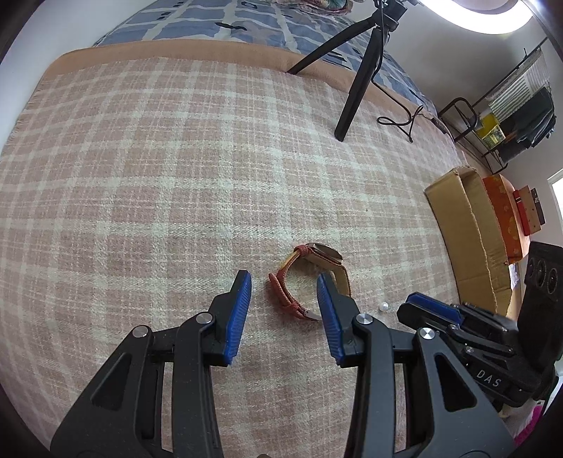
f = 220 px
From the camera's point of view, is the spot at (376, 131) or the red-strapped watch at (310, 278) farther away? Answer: The spot at (376, 131)
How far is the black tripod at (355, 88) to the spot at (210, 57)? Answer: Around 8 inches
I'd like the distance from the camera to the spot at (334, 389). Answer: Around 5 inches
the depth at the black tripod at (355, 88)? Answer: Around 8 inches
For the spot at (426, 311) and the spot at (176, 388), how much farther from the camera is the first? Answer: Around 3 inches
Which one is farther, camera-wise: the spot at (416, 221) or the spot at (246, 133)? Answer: The spot at (416, 221)
